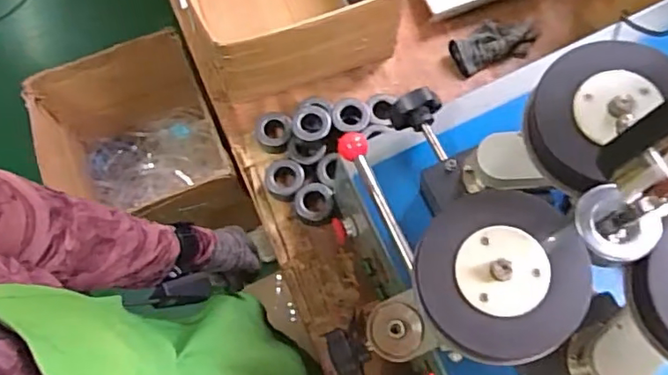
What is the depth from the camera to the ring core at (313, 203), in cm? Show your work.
Edges: (314, 182), (314, 224)
True size across the view ≈ 6.7 cm
Size in pixels = 224 − 182 = 42 px
Focal length ≈ 560 px
Depth = focal length × true size / size in pixels = 560 × 6.7 / 42 = 89.3 cm
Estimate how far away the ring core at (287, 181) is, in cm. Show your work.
Edges: (264, 179), (305, 179)
True size across the view ≈ 6.6 cm
Size in pixels = 305 − 264 = 41 px
Depth = focal length × true size / size in pixels = 560 × 6.6 / 41 = 90.1 cm
